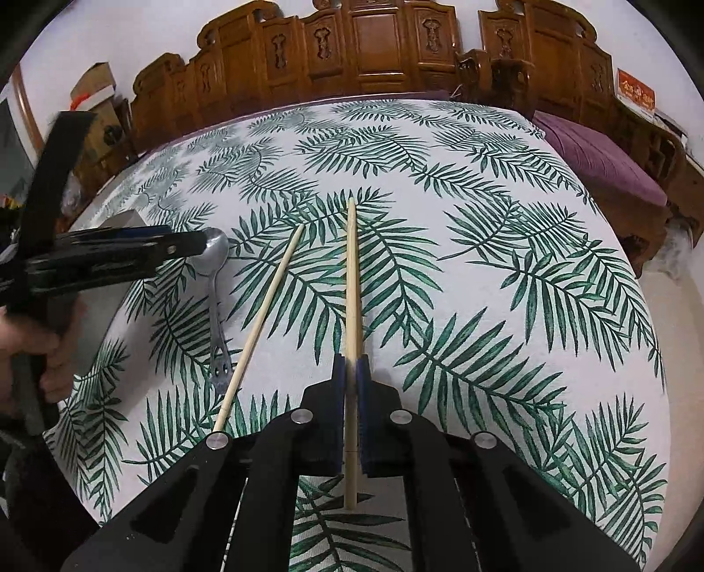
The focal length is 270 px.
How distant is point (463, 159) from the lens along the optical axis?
284 mm

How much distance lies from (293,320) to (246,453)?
119 millimetres

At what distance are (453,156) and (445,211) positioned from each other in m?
0.13

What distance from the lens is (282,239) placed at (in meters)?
0.23

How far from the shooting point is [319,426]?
0.255ft

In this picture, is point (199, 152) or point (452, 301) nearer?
point (452, 301)

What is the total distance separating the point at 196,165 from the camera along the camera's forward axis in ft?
1.40

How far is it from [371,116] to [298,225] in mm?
328

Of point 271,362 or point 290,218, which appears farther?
point 290,218

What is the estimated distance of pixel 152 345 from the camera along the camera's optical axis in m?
0.19

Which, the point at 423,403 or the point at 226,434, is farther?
the point at 423,403

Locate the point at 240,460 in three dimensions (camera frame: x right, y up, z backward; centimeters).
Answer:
(-3.3, -4.9, -6.6)

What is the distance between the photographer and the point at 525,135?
1.079ft

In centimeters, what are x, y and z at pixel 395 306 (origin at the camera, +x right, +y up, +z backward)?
(2.9, -0.6, -17.7)

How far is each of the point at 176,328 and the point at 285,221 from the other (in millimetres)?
141

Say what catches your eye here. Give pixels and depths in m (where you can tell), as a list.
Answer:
- metal spoon (214, 282): 0.218 m
- pale chopstick (351, 273)
- leaf-print tablecloth (505, 247): 0.193 m

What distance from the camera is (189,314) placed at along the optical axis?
0.657ft

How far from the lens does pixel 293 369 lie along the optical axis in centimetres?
16.1
